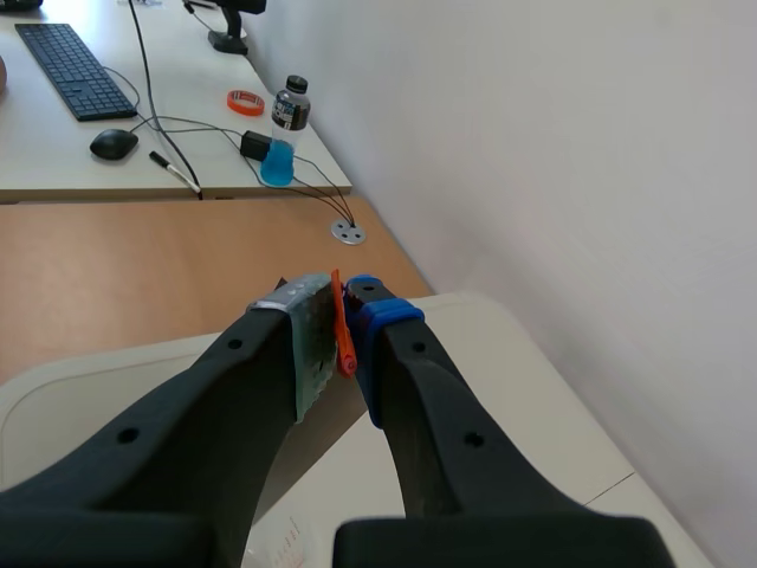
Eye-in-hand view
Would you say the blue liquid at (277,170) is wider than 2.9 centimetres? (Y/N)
Y.
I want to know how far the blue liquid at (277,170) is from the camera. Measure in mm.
Looks like 975 millimetres.
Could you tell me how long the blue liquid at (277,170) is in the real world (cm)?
I'd put the blue liquid at (277,170) at 9.2 centimetres.
